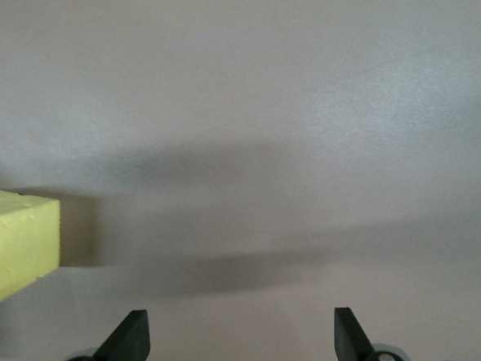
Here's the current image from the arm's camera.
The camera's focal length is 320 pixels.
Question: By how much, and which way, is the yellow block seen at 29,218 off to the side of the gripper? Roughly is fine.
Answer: About 16 centimeters left, I think.

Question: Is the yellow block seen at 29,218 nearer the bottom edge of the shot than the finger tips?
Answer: No.

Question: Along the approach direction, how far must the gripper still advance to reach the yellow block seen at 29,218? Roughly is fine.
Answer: Around 7 centimeters to go.

